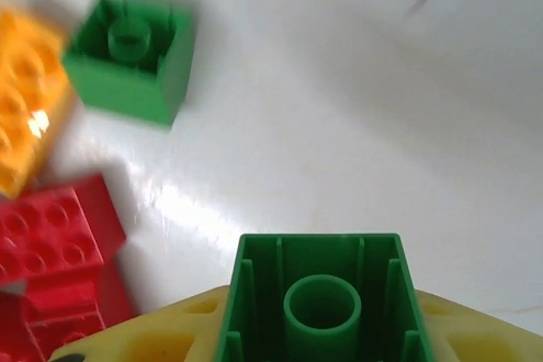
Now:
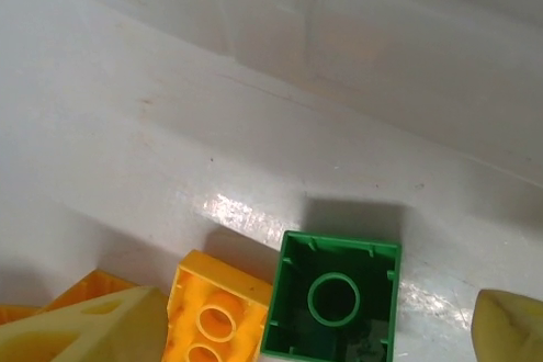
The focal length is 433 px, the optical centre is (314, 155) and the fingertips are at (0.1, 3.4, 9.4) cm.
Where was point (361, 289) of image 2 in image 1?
[153, 36]
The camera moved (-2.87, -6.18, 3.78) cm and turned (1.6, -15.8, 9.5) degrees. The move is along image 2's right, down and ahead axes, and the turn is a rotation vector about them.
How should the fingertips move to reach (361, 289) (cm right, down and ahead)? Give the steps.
In image 1: (153, 36)
Lens distortion: small
Without the rotation = (153, 36) rotated by (-1.6, 15.8, -9.5) degrees = (264, 73)
Disparity in y = 73 - 289 = -216 px
Pixels from centre = 73 - 155 = -82 px
Depth = (focal length * move down - pixels from centre * move ahead) / disparity = (433 * (-6.18) - (-82) * 3.78) / (-216) = (-2675.94 - (-309.96)) / (-216) = -2365.98 / (-216) = 11.0 cm
Right of the camera = (x - centre x) * depth / focal length = (361 - 314) * 11.0 / 433 = 1.2 cm
Down from the camera = (y - centre y) * depth / focal length = (289 - 155) * 11.0 / 433 = 3.4 cm
From the fingertips = (right, down, depth) - fingertips = (1.2, 3.4, 11.0) - (0.1, 3.4, 9.4) = (1.1, 0.0, 1.6) cm
If I closed now, would that point be between the fingertips? maybe
